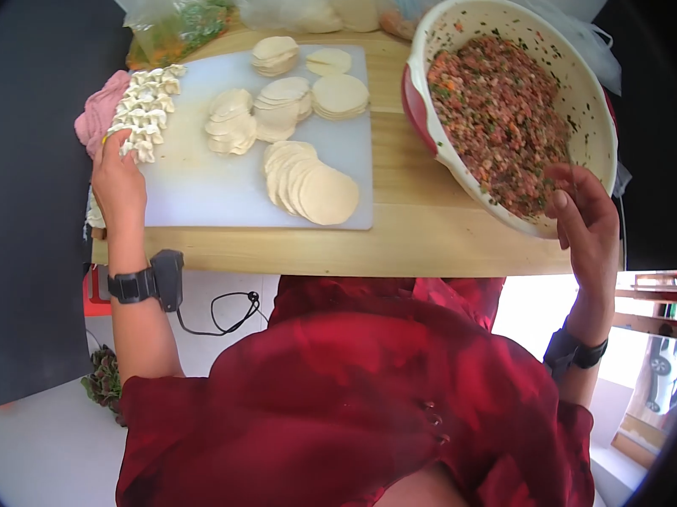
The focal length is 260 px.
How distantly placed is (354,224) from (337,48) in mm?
291

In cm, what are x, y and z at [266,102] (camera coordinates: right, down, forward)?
(-8.8, -19.4, 28.3)

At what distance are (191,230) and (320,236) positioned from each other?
17.7 cm

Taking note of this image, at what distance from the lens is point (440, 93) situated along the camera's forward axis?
25.4 centimetres

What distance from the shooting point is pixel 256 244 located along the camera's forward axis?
314mm

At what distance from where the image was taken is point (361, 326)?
0.668 feet

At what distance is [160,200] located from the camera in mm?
304

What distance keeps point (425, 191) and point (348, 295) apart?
0.580 ft

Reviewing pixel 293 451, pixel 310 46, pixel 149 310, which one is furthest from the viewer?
pixel 310 46

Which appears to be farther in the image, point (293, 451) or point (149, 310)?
point (149, 310)

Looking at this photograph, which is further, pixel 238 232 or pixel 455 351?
pixel 238 232

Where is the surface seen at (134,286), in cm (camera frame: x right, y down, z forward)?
(-22.4, 3.7, 22.2)

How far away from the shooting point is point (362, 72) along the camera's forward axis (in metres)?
0.318

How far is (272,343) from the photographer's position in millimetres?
204

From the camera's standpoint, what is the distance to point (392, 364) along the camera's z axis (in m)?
0.193

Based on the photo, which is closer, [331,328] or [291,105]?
[331,328]

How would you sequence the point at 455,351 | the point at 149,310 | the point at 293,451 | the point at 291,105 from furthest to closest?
the point at 291,105
the point at 149,310
the point at 455,351
the point at 293,451

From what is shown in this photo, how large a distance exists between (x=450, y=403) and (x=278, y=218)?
0.878 feet

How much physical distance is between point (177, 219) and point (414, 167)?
0.327m

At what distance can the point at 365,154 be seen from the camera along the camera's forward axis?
311 mm

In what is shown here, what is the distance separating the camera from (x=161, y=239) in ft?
1.043

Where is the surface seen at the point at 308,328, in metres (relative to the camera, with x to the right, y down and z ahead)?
(-0.024, 0.061, 0.206)

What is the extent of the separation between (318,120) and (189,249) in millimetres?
249
